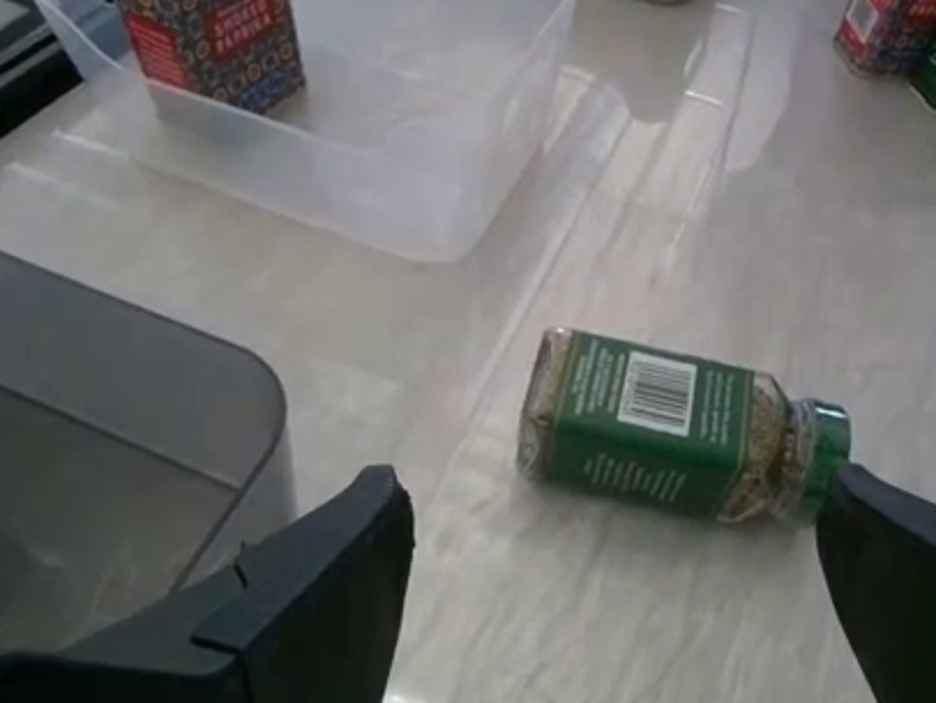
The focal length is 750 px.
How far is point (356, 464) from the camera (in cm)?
27.1
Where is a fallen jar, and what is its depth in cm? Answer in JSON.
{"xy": [676, 425], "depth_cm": 24.2}
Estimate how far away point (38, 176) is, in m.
0.339
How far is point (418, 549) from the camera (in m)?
0.255
